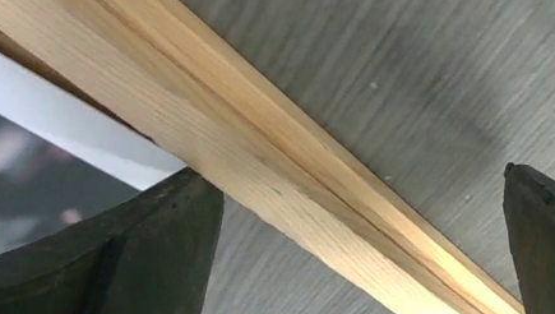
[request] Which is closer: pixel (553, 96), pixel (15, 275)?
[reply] pixel (15, 275)
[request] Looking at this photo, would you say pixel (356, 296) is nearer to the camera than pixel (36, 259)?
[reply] no
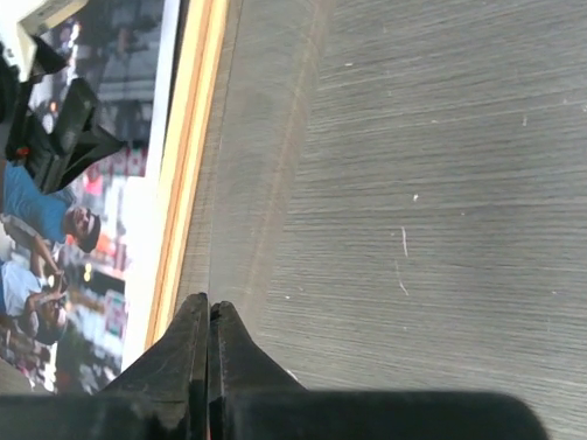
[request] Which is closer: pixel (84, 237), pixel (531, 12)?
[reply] pixel (531, 12)
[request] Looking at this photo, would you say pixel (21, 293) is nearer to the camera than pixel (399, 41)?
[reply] no
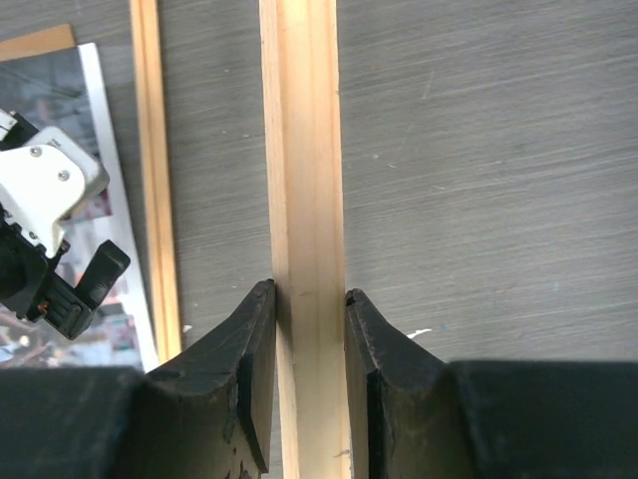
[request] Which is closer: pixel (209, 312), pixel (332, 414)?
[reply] pixel (332, 414)
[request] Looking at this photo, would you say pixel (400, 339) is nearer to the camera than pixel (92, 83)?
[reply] yes
